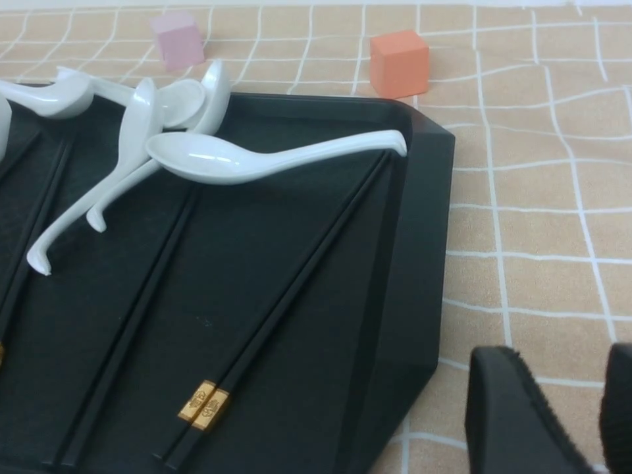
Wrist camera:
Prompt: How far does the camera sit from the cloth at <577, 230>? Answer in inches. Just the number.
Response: 12.8

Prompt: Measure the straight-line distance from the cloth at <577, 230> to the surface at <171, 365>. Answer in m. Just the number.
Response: 0.224

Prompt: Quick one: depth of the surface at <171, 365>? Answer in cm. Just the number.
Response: 27.5

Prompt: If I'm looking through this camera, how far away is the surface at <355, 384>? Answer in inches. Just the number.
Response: 10.2

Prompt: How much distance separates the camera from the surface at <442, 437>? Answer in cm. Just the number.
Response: 24.1

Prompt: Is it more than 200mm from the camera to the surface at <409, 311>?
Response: Yes

